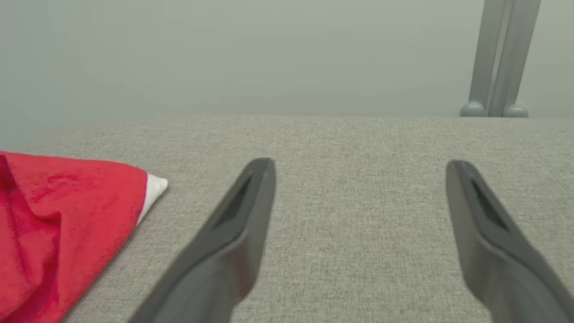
In this picture, how far from the camera is point <178, 41>, in inches? No need to be exact. Answer in JSON.
Answer: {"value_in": 27}
What's the camera depth reading for point <465, 143>, in inches? No need to be exact. Answer in JSON.
Answer: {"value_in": 13}
Find the depth of point <569, 46>. I need it in inches. No need to be exact. Answer in JSON.
Answer: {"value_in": 23}
Distance of point <305, 218> relative to point <302, 20>, in inches? No need to be exact. Answer in JSON.
Answer: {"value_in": 17}
Between point <302, 20> and point <305, 218>, which is further from where the shot was taken? Answer in JSON.
Answer: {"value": "point <302, 20>"}
If I'm looking through this camera, how far away is point <445, 265>, in inches? No need to be exact. Answer in JSON.
Answer: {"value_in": 9}
From the camera, how far is point <376, 209>, in inches? No need to be exact. Answer in JSON.
Answer: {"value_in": 10}
Calculate the distance from point <465, 143> to point <376, 209>. I need it in inches. No need to be exact. Answer in JSON.
Answer: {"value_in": 5}
